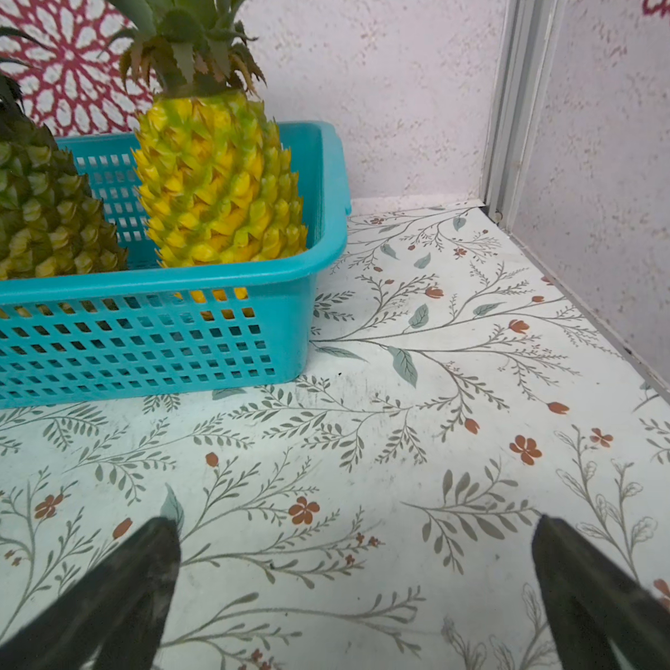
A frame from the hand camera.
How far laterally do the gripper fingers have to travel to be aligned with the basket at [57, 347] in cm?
left by 17.0 centimeters
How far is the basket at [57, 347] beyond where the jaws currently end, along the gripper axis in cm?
about 11.9 centimeters
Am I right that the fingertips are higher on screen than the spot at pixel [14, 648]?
yes
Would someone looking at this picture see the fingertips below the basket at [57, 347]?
yes
